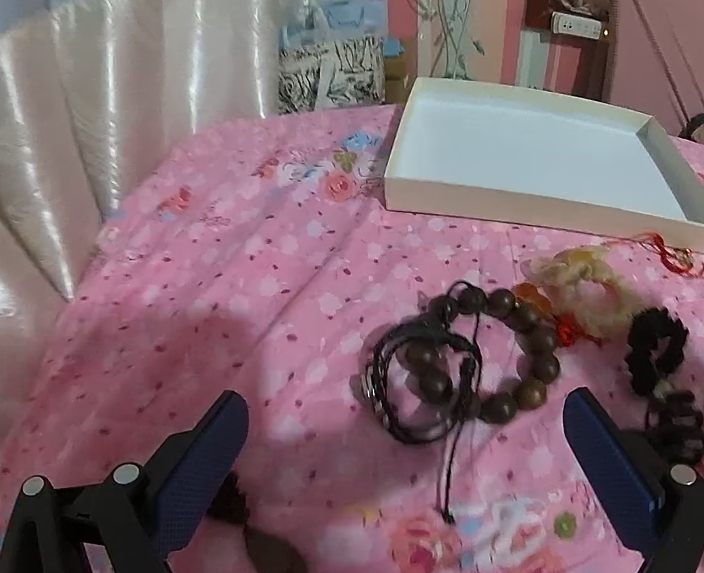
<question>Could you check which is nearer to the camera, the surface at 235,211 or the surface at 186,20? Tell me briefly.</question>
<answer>It looks like the surface at 235,211 is nearer.</answer>
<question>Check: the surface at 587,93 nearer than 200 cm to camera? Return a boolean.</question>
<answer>True</answer>
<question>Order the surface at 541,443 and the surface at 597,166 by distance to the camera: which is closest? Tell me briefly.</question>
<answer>It's the surface at 541,443.</answer>
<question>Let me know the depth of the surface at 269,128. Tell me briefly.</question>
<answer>I'd estimate 44.2 cm.</answer>
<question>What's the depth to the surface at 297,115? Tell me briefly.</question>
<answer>The surface at 297,115 sits about 46.2 cm away.</answer>
